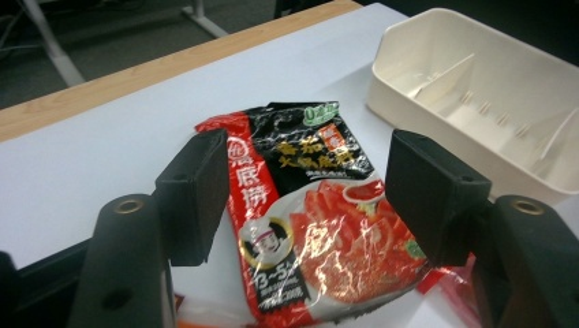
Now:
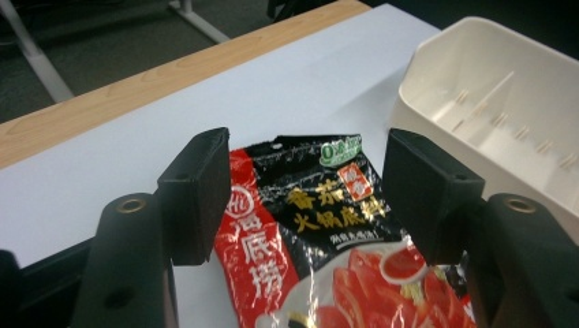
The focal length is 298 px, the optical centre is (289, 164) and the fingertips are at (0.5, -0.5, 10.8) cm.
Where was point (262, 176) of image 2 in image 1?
[255, 132]
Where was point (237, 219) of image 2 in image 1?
[234, 160]
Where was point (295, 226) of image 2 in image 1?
[279, 163]
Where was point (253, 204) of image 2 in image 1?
[247, 150]
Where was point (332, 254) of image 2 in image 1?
[306, 182]
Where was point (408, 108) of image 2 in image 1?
[385, 85]
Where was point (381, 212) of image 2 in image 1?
[352, 160]
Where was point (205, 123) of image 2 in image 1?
[210, 96]
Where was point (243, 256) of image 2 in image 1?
[237, 181]
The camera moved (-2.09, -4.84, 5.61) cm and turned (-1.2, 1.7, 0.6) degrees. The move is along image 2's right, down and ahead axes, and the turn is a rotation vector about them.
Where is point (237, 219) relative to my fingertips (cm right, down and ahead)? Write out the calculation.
In image 1: (234, 160)
Lens distortion: small
With the camera's turn undone = (234, 160) rotated by (1.2, -1.7, -0.6) degrees = (225, 154)
Disparity in y = 154 - 219 = -65 px
Pixels from centre = 154 - 164 = -10 px
Depth = (focal length * move down - pixels from centre * move ahead) / disparity = (298 * (-4.84) - (-10) * 5.61) / (-65) = (-1442.32 - (-56.1)) / (-65) = -1386.22 / (-65) = 21.3 cm
Right of the camera = (x - centre x) * depth / focal length = (237 - 289) * 21.3 / 298 = -3.7 cm
Down from the camera = (y - centre y) * depth / focal length = (219 - 164) * 21.3 / 298 = 3.9 cm
From the fingertips = (right, down, depth) - fingertips = (-3.7, 3.9, 21.3) - (0.5, -0.5, 10.8) = (-4.2, 4.4, 10.5) cm
Between the fingers? no
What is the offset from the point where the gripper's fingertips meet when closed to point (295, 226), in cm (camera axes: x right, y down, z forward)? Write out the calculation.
In image 1: (279, 163)
Lens distortion: small
With the camera's turn undone = (279, 163) rotated by (1.2, -1.7, -0.6) degrees = (270, 157)
Disparity in y = 157 - 226 = -69 px
Pixels from centre = 157 - 164 = -7 px
Depth = (focal length * move down - pixels from centre * move ahead) / disparity = (298 * (-4.84) - (-7) * 5.61) / (-69) = (-1442.32 - (-39.27)) / (-69) = -1403.05 / (-69) = 20.3 cm
Right of the camera = (x - centre x) * depth / focal length = (295 - 289) * 20.3 / 298 = 0.4 cm
Down from the camera = (y - centre y) * depth / focal length = (226 - 164) * 20.3 / 298 = 4.2 cm
From the fingertips = (right, down, depth) - fingertips = (0.4, 4.2, 20.3) - (0.5, -0.5, 10.8) = (-0.1, 4.7, 9.5) cm
Between the fingers? no
